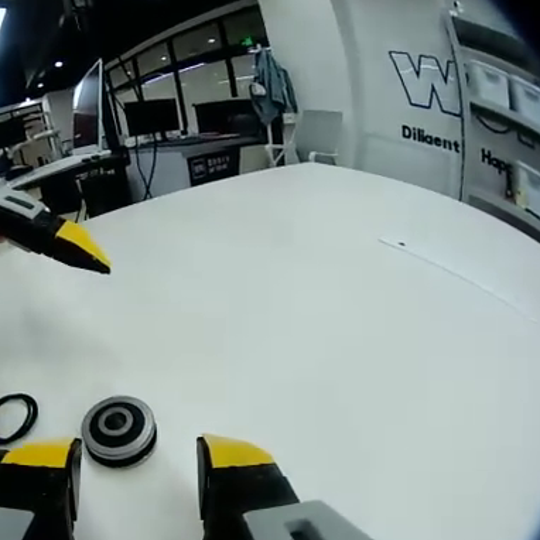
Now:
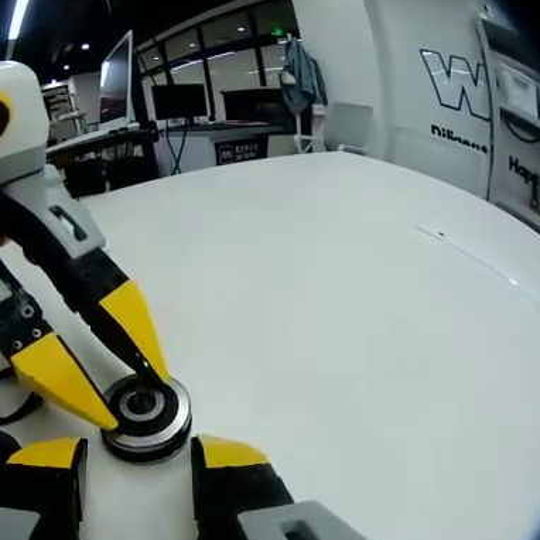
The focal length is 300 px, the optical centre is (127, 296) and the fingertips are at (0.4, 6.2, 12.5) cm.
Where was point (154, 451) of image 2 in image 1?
[127, 457]
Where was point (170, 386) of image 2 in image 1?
[138, 407]
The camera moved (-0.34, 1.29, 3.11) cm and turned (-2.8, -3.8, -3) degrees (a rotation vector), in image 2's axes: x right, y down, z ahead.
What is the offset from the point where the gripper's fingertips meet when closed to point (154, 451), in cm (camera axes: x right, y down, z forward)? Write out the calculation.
Same point in image 1: (127, 457)
Lens distortion: too large to triangulate
Estimated depth ≈ 11.4 cm
Right of the camera ≈ 1.1 cm
Down from the camera ≈ 6.5 cm
Offset = (right, down, depth) - fingertips = (1.1, 6.5, 11.4) - (0.4, 6.2, 12.5) = (0.7, 0.3, -1.1) cm
Would closing now pinch that exact spot? yes
